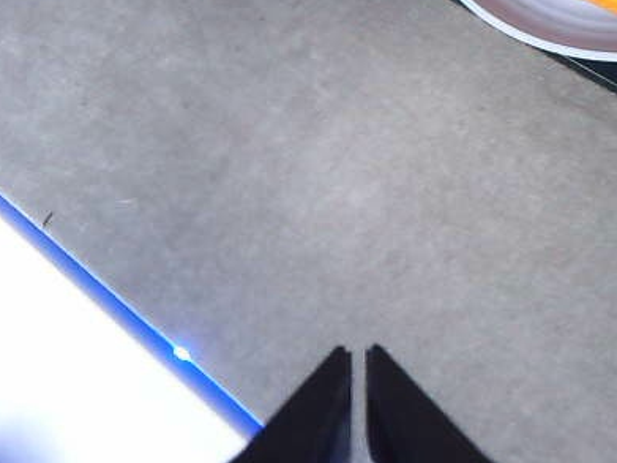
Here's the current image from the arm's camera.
Input: Is the spot at column 311, row 364 farther from the camera than the spot at column 125, row 155?
Output: No.
Input: Estimate the distance between the camera and the spot at column 398, row 105. Use a full sentence.
Output: Measured from the camera, the spot at column 398, row 105 is 0.325 m away.
Input: Which is nearer in depth, the spot at column 497, row 7 or the spot at column 128, row 29? Use a full sentence.
Output: Of the spot at column 497, row 7 and the spot at column 128, row 29, the shallower in depth is the spot at column 497, row 7.
Input: Of the spot at column 59, row 30 and the spot at column 291, row 250, which lies nearer to the camera? Use a full sentence.
Output: For the spot at column 59, row 30 versus the spot at column 291, row 250, closer to the camera is the spot at column 291, row 250.
Input: Could you work out the distance between the spot at column 497, row 7 and the spot at column 128, row 29? Use a full sentence.
Output: The straight-line distance between the spot at column 497, row 7 and the spot at column 128, row 29 is 0.200 m.
